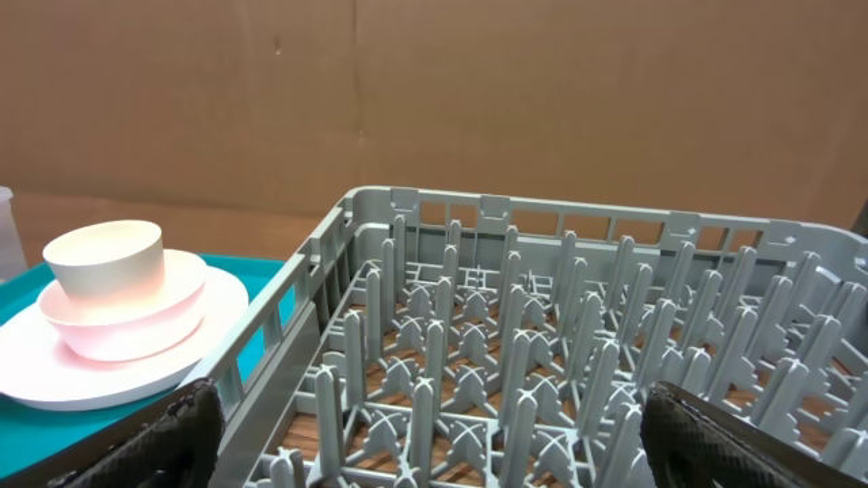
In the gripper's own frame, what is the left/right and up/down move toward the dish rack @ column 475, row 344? Right by 36 millimeters, down by 157 millimeters
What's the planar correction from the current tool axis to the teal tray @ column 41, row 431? Left by 260 millimeters, down by 165 millimeters
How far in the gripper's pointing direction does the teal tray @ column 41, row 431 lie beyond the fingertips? 139 millimeters
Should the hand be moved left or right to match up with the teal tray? Left
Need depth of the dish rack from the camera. 363 millimeters
